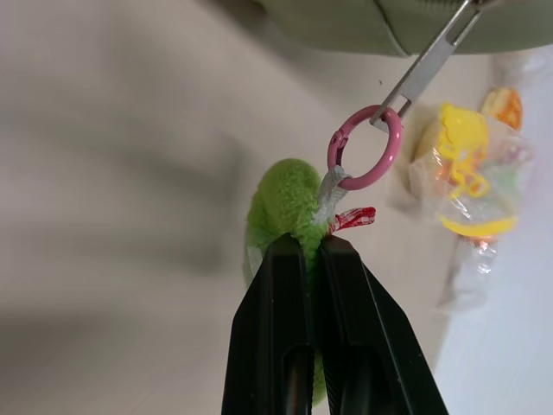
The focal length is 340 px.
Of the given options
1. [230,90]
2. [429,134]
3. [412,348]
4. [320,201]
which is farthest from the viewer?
[429,134]

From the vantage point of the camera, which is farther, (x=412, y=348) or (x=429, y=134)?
(x=429, y=134)

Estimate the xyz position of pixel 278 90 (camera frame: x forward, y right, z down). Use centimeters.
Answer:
(17.9, 0.3, -6.3)

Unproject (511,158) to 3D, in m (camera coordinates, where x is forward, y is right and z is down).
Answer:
(0.340, 0.240, -0.051)

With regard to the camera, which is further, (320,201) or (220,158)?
(220,158)

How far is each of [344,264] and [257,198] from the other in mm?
44

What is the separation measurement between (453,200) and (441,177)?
2.7 centimetres

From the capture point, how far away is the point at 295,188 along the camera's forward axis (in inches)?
3.67

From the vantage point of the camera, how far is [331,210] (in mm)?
91

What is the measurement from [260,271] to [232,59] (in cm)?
11.6

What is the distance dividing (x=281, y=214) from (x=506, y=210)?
340 mm

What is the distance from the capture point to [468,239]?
1.563ft

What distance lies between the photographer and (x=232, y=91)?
0.16 meters

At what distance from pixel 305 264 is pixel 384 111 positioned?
0.139 feet

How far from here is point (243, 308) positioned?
0.228 feet

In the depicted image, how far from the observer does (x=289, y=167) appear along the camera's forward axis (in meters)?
0.10

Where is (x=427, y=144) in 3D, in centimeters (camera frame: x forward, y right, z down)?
(28.0, 12.7, -5.3)

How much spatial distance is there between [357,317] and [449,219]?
277mm

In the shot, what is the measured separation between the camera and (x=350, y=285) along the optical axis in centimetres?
7.0

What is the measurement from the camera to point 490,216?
1.069 ft

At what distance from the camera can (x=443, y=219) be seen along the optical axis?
0.990ft

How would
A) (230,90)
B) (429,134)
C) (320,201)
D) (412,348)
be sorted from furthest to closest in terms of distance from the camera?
(429,134)
(230,90)
(320,201)
(412,348)

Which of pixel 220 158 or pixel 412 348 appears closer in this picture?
pixel 412 348
